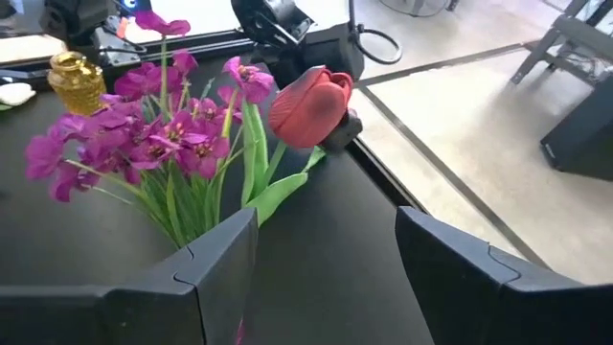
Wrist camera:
Aligning the claw with the bouquet near x=158, y=147 in the gripper's frame takes 10.3 centimetres left and 0.0 centimetres up.
To be level with the bouquet near x=158, y=147, the gripper must still advance 9.2 centimetres.
